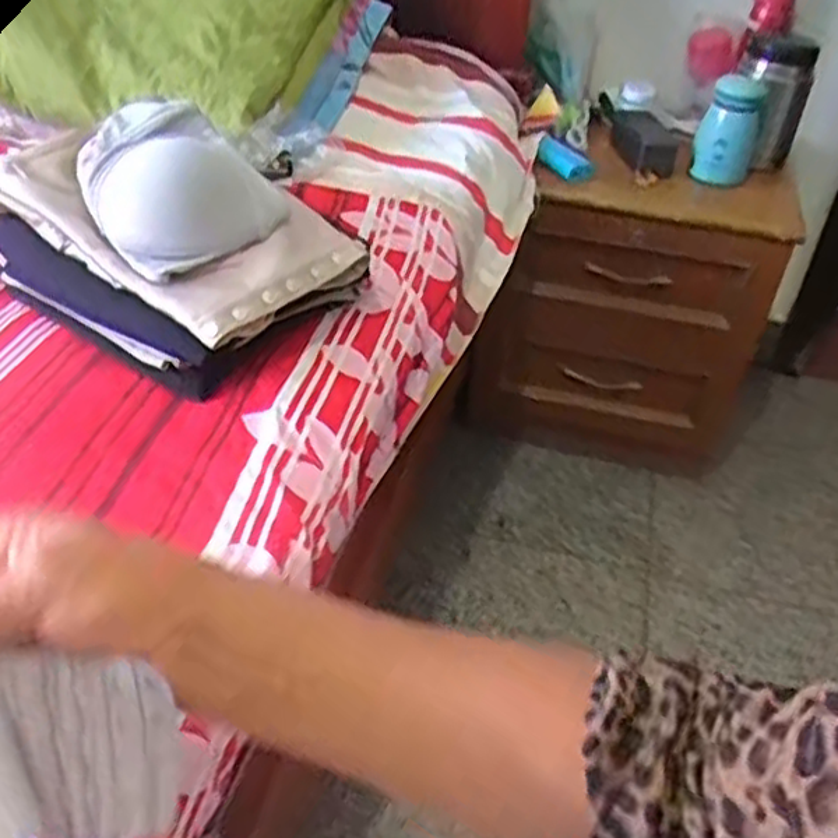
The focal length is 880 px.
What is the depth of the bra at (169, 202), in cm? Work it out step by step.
Opposite edges: (104, 118), (237, 252)
Real size ≈ 16.1 cm
Size in pixels = sqrt((237 - 104)^2 + (252 - 118)^2) = 189 px
Distance from the camera = focal length * real size / size in pixels = 880 * 16.1 / 189 = 75.0 cm
